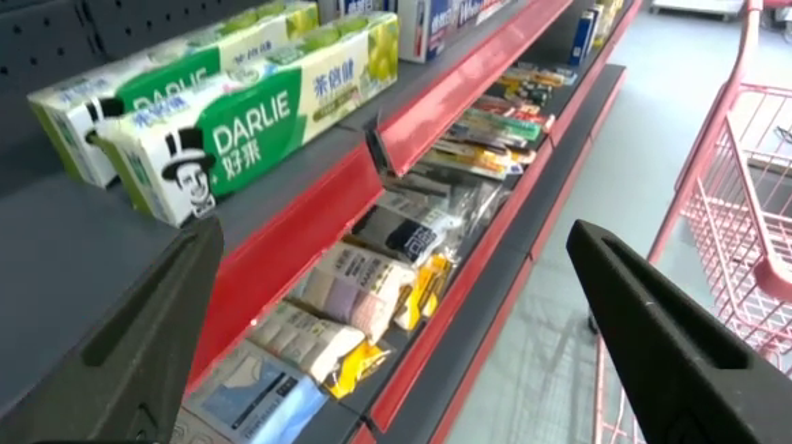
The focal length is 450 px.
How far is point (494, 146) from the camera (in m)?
1.016
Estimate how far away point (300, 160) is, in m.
0.288
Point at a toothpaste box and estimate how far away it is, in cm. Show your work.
Location: (258, 399)
Endpoints: (227, 437), (284, 362)
Apparent size = sqrt((284 - 227)**2 + (437 - 362)**2) = 94 px
Actual size ~ 11.5 cm
Distance from the camera = focal length * actual size / apparent size = 450 * 11.5 / 94 = 55.1 cm
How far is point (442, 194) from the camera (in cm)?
85.5
